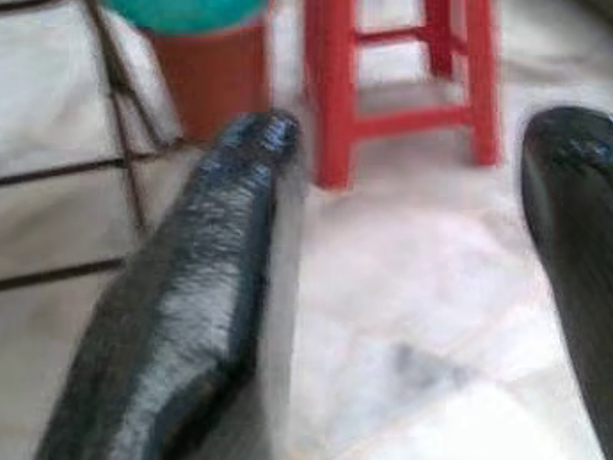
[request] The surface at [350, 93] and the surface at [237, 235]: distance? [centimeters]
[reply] 106.6 cm
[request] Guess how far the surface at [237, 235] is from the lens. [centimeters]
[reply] 6.4 cm
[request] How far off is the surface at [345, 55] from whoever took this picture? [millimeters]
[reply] 1066 mm
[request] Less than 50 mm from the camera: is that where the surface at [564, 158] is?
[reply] no
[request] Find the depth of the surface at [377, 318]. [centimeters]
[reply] 102.9 cm
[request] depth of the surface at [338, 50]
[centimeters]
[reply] 106.0 cm
